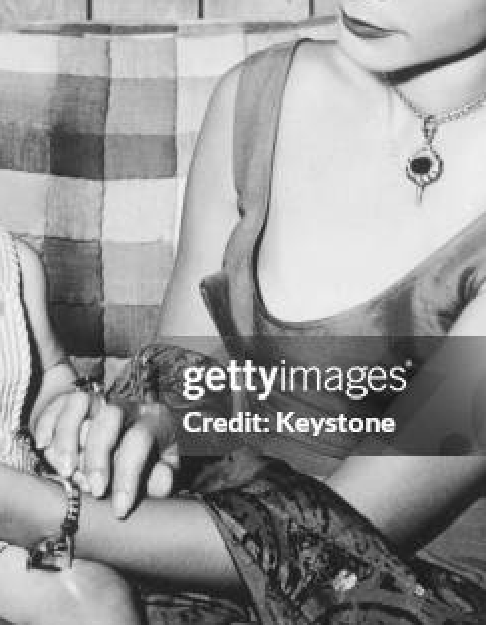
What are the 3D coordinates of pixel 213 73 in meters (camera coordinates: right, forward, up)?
(-0.02, 1.13, 0.19)

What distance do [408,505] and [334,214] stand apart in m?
0.21

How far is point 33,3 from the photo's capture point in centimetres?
120

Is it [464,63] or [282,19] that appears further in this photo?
[282,19]

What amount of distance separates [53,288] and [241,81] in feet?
0.73

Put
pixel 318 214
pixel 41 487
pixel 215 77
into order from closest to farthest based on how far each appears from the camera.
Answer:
pixel 41 487 → pixel 318 214 → pixel 215 77

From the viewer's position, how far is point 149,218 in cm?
111

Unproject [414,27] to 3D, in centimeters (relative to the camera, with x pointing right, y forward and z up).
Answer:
(11, 90, 18)

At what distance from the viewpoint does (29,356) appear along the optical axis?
916 mm

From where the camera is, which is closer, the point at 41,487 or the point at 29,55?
the point at 41,487

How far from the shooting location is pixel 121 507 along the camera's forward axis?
797 millimetres

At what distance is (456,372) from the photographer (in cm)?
89

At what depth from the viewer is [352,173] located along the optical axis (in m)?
0.96

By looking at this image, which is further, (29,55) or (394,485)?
(29,55)

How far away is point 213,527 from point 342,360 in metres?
0.18

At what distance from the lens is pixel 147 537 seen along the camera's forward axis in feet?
2.61

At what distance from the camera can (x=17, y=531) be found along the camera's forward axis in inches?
31.4

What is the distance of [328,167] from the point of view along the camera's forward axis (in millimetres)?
968

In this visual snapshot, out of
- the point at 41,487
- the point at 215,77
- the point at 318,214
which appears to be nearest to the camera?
the point at 41,487

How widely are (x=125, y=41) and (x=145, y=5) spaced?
0.26 feet

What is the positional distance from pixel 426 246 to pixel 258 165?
14cm

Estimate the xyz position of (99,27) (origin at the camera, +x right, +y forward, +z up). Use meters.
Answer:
(-0.12, 1.15, 0.24)

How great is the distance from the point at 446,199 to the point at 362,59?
12 cm
